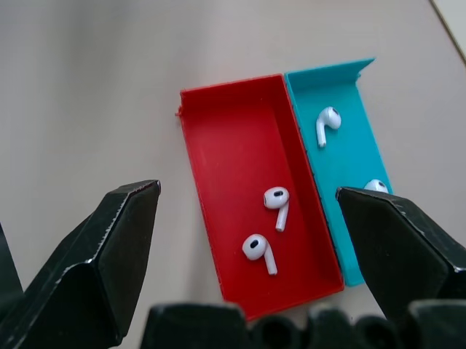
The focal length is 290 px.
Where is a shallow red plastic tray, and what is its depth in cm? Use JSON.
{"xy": [218, 146], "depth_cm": 21.1}
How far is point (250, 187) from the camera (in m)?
0.210
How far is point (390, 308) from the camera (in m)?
0.073
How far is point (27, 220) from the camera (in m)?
0.182
